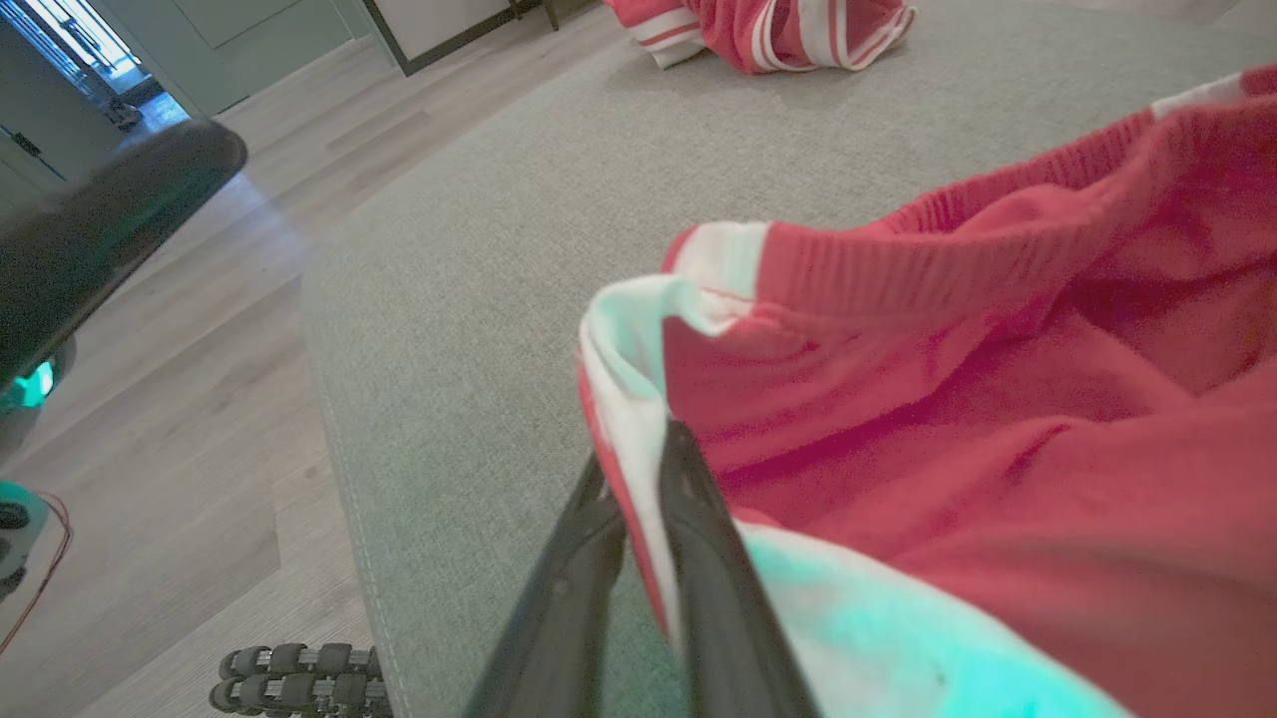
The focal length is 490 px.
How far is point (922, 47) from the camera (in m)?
0.245
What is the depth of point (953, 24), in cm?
25.1
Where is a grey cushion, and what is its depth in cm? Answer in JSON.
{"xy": [640, 151], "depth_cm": 26.1}
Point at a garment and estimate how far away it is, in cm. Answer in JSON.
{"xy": [795, 36], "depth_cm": 24.0}
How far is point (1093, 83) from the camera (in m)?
0.191
